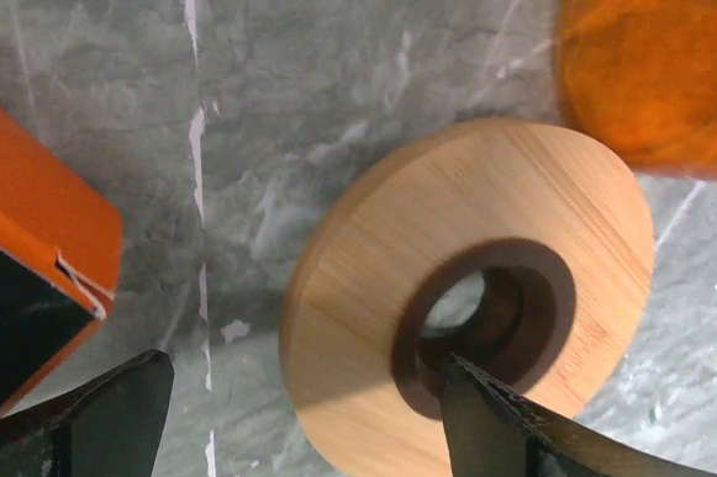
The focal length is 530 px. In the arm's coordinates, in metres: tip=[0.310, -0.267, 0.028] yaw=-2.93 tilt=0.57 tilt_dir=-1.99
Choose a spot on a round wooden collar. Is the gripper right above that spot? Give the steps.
Round wooden collar: at (505, 197)
Where the gripper would land: (302, 361)
Offset right in the image ≈ 0.052 m
Offset up in the image ≈ 0.045 m
Image right, in the arm's axes = (cos(yaw), sin(yaw)) = (cos(-2.93), sin(-2.93)) = (-0.978, -0.210)
Image up, in the arm's axes = (-sin(yaw), cos(yaw)) = (0.210, -0.978)
Move = offset right × image right + offset up × image up = 0.052 × (-0.978, -0.210) + 0.045 × (0.210, -0.978) = (-0.041, -0.055) m
New position = tip + move = (0.310, -0.267) + (-0.041, -0.055) = (0.269, -0.322) m
Length of the move = √((-0.041)² + (-0.055)²) = 0.069 m
Lined up (within 0.02 m)? 0.069 ≥ 0.02, so no
